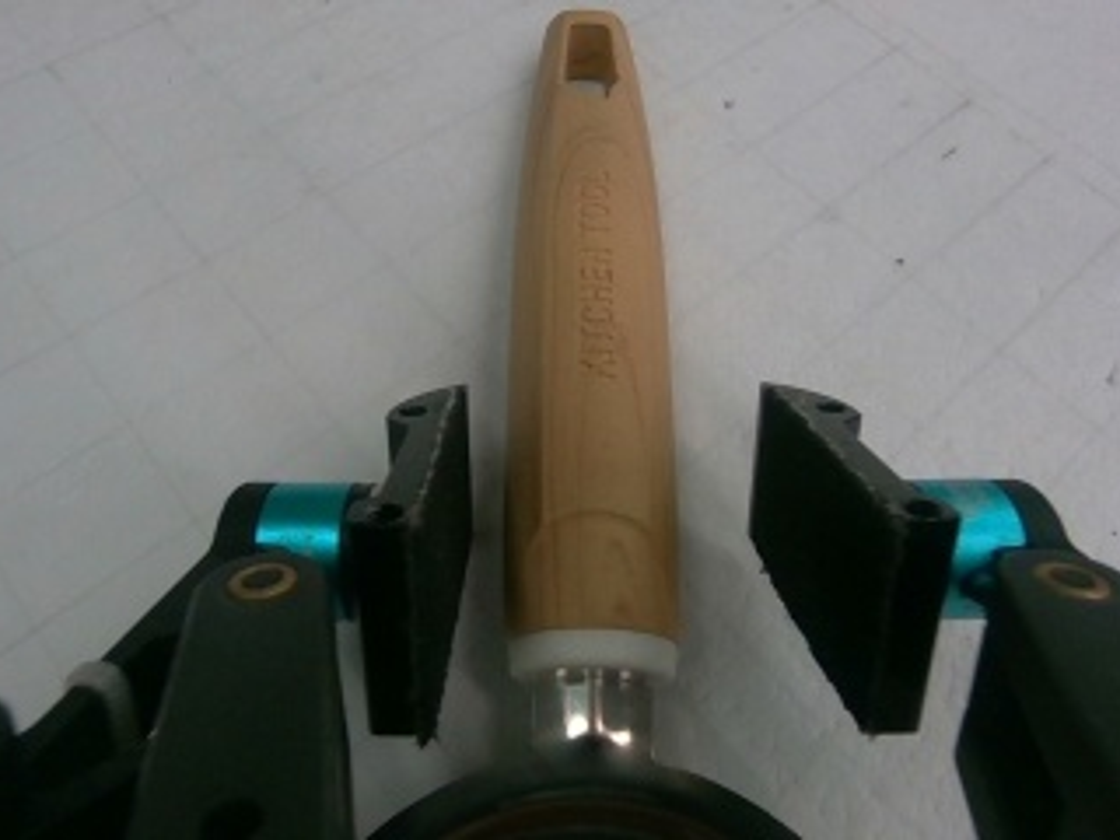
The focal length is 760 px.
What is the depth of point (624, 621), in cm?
8.9
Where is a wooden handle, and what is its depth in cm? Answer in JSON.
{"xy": [589, 495], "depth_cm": 9.6}
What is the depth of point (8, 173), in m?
0.133
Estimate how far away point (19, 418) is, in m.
0.113
